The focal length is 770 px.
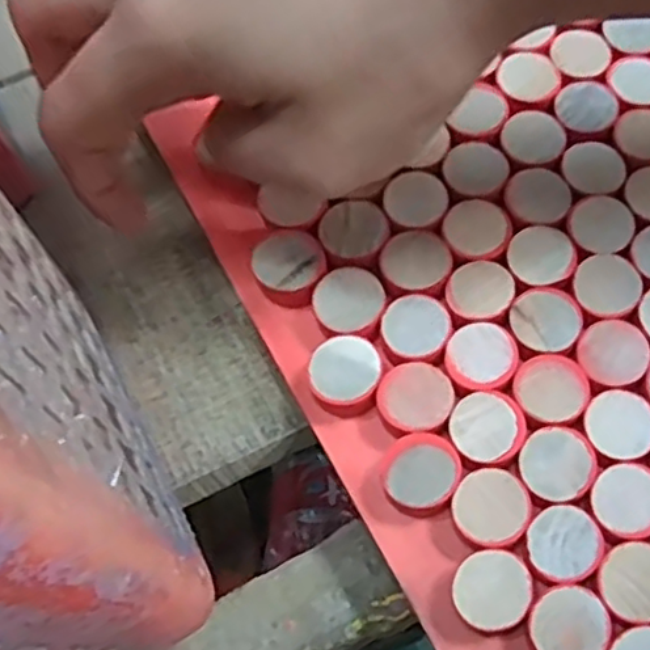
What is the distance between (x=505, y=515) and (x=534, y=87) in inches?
5.92

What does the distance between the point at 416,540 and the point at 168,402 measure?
0.294ft

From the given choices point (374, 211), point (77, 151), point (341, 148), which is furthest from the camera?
point (374, 211)

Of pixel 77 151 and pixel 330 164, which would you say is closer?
pixel 330 164

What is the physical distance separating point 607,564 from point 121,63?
17.3 centimetres

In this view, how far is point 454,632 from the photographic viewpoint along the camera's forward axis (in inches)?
8.01

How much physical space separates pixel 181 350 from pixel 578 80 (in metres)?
0.163

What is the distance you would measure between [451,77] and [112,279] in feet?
0.460

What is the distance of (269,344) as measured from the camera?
253mm

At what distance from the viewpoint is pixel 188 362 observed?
26.0 centimetres

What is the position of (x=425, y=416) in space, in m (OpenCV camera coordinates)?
(0.030, 0.027, 0.223)

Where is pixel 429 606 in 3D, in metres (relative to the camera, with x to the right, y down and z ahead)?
(0.029, 0.079, 0.207)

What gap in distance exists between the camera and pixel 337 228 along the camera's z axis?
0.255 m

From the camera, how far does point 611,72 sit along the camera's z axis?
269mm

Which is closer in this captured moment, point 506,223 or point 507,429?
point 507,429

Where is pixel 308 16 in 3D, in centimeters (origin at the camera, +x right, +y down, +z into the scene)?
(-0.2, -6.6, 18.3)

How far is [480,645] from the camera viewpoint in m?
0.201

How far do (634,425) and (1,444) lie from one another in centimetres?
16.1

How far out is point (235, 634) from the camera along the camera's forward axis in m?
0.236

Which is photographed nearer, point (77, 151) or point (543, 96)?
point (77, 151)

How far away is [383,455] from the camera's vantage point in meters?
0.229

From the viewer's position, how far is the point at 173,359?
0.261 metres

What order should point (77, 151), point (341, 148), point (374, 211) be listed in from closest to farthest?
point (341, 148) → point (77, 151) → point (374, 211)
